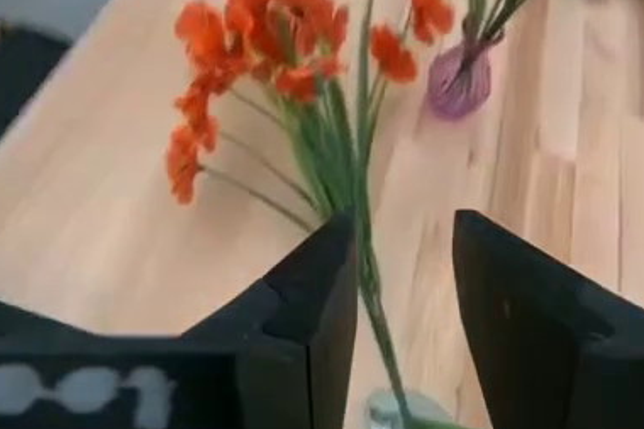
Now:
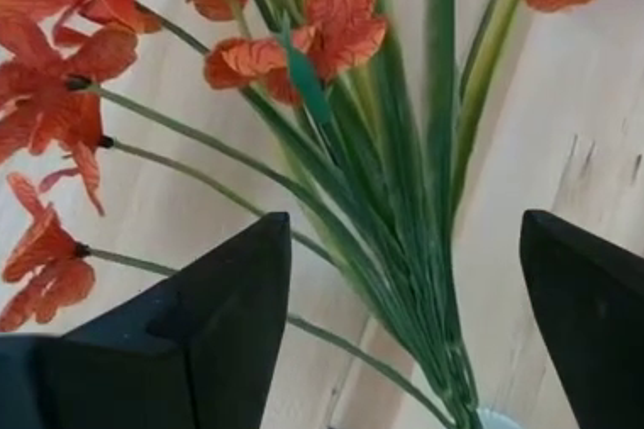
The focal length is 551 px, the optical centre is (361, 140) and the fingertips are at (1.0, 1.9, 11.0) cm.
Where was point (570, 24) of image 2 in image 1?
[418, 148]
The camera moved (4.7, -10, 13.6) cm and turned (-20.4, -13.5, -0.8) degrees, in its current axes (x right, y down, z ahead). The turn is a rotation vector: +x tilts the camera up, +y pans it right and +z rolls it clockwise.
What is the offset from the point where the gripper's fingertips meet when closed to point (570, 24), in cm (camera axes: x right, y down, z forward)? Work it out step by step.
Same point in image 1: (418, 148)
Lens distortion: small
With the camera's turn undone = (418, 148) rotated by (20.4, 13.5, 0.8) degrees = (566, -60)
Shift in y = -60 - 24 = -84 px
Pixels from centre = -60 - 140 = -200 px
Depth = (focal length · move down - pixels from centre · move ahead) / shift = (551 · (-10) - (-200) · 13.6) / (-84) = (-5510 - (-2720)) / (-84) = -2790 / (-84) = 33.2 cm
Right of the camera = (x - centre x) · depth / focal length = (570 - 361) · 33.2 / 551 = 12.6 cm
Down from the camera = (y - centre y) · depth / focal length = (24 - 140) · 33.2 / 551 = -7.0 cm
Offset = (right, down, depth) - fingertips = (12.6, -7.0, 33.2) - (1.0, 1.9, 11.0) = (11.6, -8.9, 22.2) cm
Between the fingers? no
